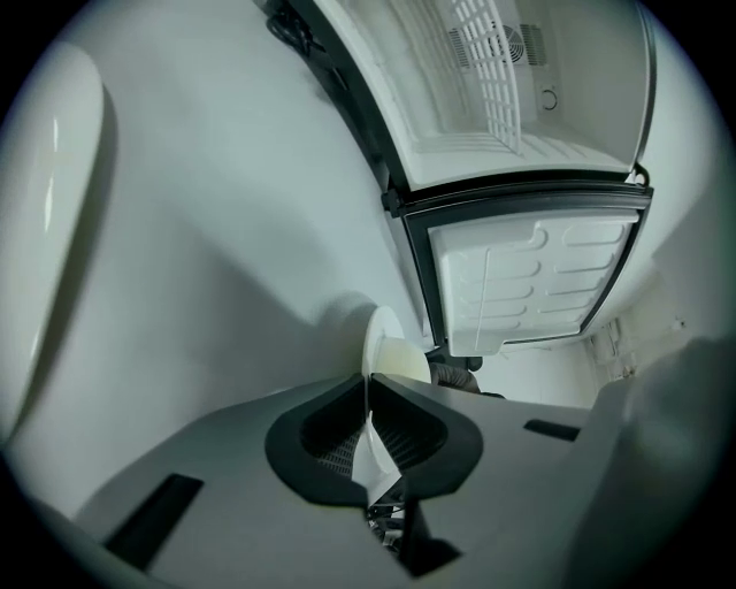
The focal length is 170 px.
How far is the point at (383, 207) from me, looking through this camera?
Answer: 0.265 m
How far is the point at (482, 342) away from the point at (436, 250)?
Answer: 0.304 m
Kindly provide the distance between the point at (383, 207) and the point at (449, 304).
Answer: 0.202 m
